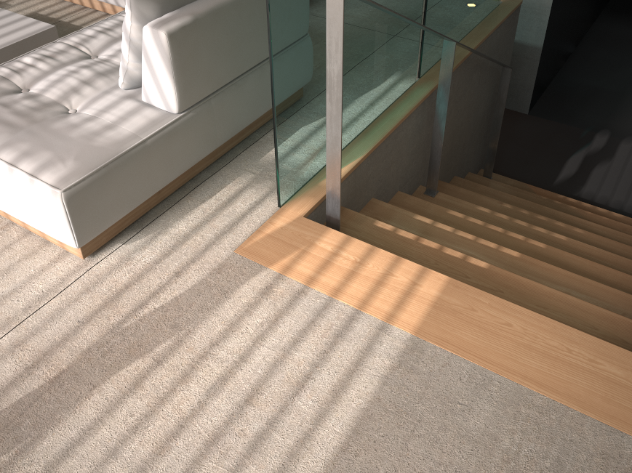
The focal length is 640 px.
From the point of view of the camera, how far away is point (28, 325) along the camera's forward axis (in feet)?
7.49

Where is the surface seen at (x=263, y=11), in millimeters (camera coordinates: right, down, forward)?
(-235, -1002, 2799)

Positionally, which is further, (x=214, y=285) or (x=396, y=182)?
(x=396, y=182)

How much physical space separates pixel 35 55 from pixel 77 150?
33.9 inches

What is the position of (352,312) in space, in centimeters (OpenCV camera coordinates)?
(13, 27, 231)

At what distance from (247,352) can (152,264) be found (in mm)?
582

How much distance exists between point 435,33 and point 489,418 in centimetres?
179

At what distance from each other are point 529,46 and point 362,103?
3361mm

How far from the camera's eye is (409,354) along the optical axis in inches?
85.3

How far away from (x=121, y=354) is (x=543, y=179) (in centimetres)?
417

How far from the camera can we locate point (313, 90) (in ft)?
8.58

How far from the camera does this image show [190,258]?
8.27 ft

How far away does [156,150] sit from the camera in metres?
2.54

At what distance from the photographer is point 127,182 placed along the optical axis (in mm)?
2471

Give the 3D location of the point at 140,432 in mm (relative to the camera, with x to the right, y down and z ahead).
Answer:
(-518, 575, 1972)

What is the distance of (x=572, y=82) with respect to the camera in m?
6.62

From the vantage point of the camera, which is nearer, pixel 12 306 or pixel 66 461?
pixel 66 461

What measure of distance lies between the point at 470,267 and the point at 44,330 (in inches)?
65.0

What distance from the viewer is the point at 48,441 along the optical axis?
1.96 metres

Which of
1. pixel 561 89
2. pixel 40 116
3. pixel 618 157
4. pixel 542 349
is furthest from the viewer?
pixel 561 89

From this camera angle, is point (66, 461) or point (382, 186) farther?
point (382, 186)

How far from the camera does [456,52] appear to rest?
385cm

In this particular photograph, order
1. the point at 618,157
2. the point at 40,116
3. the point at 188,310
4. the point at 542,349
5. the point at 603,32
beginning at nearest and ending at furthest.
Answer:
the point at 542,349, the point at 188,310, the point at 40,116, the point at 618,157, the point at 603,32
